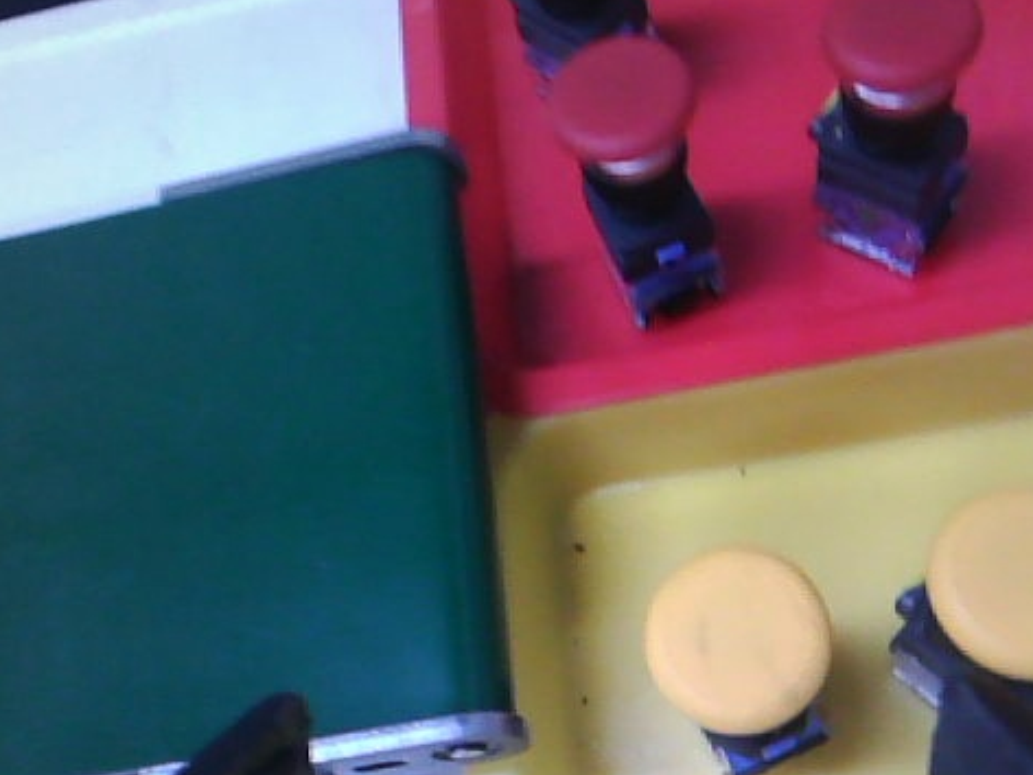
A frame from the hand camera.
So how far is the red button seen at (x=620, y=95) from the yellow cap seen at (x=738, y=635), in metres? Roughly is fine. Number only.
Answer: 0.14
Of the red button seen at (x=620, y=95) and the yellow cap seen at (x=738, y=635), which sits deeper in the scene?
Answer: red button
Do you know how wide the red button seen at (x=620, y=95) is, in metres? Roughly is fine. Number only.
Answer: 0.04
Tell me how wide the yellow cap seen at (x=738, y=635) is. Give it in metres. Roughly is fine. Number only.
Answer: 0.04
